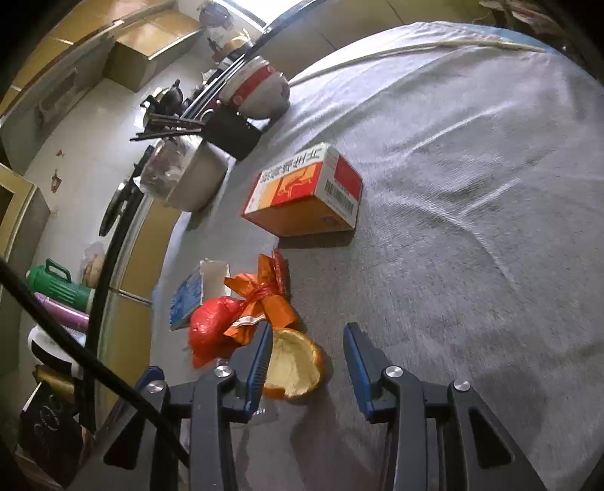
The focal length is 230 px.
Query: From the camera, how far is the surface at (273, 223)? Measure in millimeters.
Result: ~183 millimeters
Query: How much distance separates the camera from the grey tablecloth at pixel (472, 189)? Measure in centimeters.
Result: ~10.8 centimeters
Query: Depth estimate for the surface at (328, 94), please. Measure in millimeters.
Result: ~276 millimeters
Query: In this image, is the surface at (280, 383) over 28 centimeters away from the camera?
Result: No
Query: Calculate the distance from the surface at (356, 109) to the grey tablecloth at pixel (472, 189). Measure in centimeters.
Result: ~17.2 centimeters
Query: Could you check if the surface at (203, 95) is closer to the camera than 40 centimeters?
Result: No
